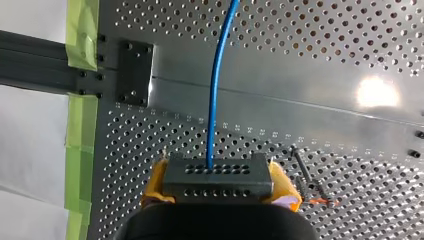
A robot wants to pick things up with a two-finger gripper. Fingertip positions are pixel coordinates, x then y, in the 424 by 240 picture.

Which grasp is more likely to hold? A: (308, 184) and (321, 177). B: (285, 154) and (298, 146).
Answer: A

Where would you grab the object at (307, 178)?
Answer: [[305, 186], [324, 176]]

